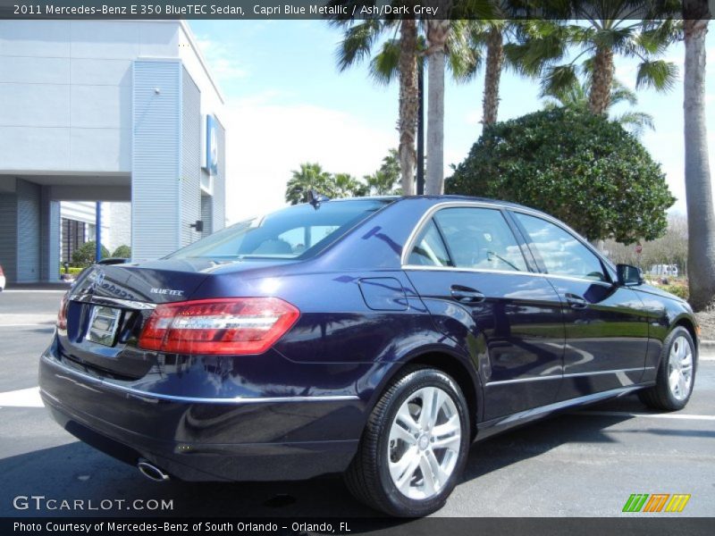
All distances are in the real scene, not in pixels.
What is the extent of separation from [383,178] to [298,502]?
121 feet

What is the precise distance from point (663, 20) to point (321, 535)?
14.9m

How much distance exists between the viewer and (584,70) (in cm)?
1725

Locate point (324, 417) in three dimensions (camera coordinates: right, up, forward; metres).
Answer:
(-0.14, -0.64, 2.70)

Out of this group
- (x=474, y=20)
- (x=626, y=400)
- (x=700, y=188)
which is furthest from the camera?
(x=474, y=20)

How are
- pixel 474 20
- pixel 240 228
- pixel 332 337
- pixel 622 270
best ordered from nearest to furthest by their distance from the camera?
pixel 332 337 < pixel 240 228 < pixel 622 270 < pixel 474 20

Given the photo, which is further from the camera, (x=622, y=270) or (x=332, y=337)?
(x=622, y=270)

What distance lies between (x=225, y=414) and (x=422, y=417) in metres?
1.03

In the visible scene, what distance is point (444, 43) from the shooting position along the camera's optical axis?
1295 centimetres

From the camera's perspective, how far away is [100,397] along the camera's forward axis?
9.14 feet

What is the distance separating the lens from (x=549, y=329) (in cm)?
379

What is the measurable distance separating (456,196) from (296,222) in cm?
104

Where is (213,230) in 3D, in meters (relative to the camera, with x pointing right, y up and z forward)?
(-7.62, 2.01, 33.34)

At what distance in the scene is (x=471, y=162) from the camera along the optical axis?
13.7 metres

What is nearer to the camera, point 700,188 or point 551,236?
point 551,236

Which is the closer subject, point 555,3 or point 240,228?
point 240,228

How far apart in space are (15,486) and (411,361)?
239 centimetres

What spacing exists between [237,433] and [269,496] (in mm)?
1049

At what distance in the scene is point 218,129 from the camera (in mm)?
34281

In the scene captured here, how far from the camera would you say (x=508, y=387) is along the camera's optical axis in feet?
11.5

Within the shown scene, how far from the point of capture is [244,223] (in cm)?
411

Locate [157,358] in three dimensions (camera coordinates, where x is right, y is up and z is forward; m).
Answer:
(-0.83, -0.38, 2.62)

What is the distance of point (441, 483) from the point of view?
317cm
